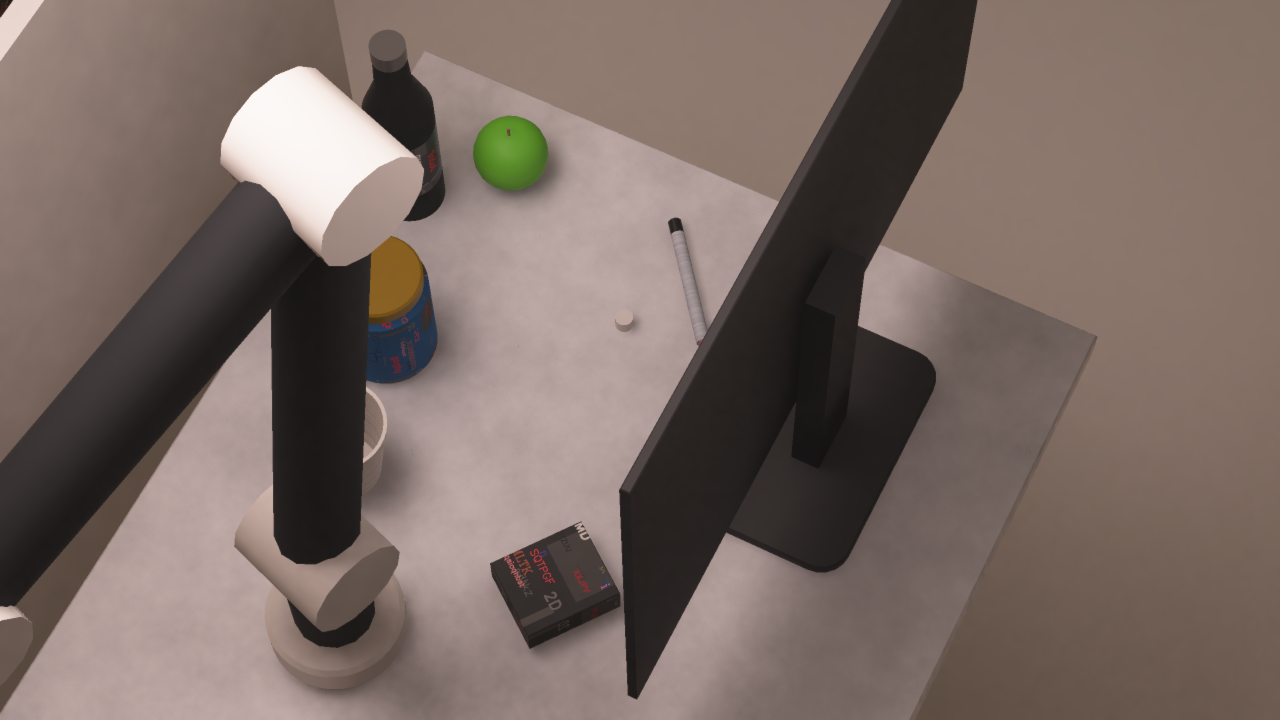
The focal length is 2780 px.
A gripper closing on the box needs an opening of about 0.08 meters.
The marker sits 2.39 meters from the camera.
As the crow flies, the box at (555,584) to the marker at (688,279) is 0.31 meters.
